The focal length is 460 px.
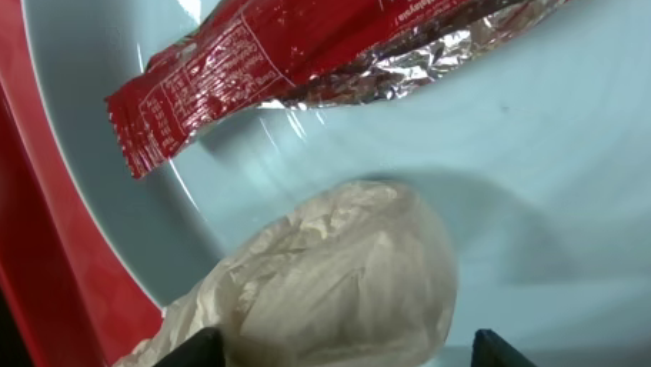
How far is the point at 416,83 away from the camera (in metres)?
0.10

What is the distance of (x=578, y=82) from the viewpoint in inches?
3.53

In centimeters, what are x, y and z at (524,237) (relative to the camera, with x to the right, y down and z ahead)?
(4.5, 1.2, 10.2)

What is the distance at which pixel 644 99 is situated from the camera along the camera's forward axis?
86 mm

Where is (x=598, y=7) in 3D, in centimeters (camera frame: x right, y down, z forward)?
(5.2, -3.3, 8.4)

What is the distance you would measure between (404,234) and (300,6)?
0.167 feet

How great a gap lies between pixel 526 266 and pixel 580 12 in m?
0.06

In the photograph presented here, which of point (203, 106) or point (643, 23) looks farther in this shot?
point (203, 106)

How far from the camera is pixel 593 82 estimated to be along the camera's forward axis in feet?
0.29

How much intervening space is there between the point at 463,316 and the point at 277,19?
0.08 metres

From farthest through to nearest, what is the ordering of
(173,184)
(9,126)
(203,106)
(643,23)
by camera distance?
(9,126), (173,184), (203,106), (643,23)

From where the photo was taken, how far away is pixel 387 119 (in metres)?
0.10

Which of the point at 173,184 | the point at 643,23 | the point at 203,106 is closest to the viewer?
the point at 643,23

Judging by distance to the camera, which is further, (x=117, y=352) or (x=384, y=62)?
(x=117, y=352)

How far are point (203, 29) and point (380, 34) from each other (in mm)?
41

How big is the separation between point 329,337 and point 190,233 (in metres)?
0.06

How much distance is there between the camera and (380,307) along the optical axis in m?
0.09

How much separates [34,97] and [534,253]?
0.15 m

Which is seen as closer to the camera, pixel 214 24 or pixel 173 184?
pixel 214 24

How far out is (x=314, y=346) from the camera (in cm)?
9.1

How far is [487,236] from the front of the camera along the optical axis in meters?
0.10

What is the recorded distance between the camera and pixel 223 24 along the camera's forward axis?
0.10 m

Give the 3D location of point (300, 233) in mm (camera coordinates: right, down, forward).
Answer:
(-6, 12, 109)
